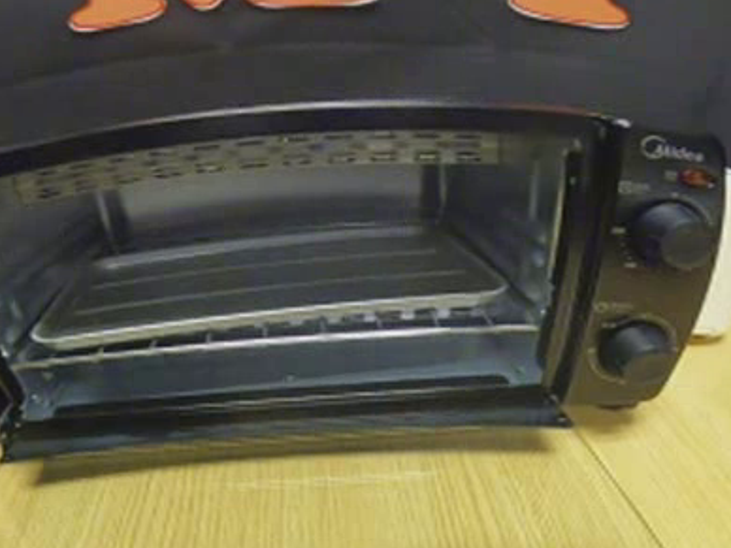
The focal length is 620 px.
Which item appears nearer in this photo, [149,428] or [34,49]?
[149,428]

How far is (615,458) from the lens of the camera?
28.0 cm

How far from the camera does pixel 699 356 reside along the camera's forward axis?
39.3 cm

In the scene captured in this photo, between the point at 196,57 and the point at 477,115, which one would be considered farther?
the point at 196,57

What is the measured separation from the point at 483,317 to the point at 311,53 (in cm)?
65.1

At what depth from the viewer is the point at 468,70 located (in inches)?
32.45

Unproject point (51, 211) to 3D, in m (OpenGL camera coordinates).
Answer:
(-0.187, 0.056, -0.347)

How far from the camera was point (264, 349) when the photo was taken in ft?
0.918

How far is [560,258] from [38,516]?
27.0cm

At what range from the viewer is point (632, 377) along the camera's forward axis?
0.882 ft

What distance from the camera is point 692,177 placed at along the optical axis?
0.747ft

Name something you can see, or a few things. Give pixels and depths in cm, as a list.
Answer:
- toaster oven (315, 274): 34.0 cm

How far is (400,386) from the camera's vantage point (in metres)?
0.283

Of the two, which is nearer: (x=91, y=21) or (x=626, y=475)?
(x=626, y=475)

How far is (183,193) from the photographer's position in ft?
1.538

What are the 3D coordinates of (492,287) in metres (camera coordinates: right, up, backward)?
(0.062, -0.005, -0.302)

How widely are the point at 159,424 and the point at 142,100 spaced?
69.0 cm

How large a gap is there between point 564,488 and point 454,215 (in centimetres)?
23.2
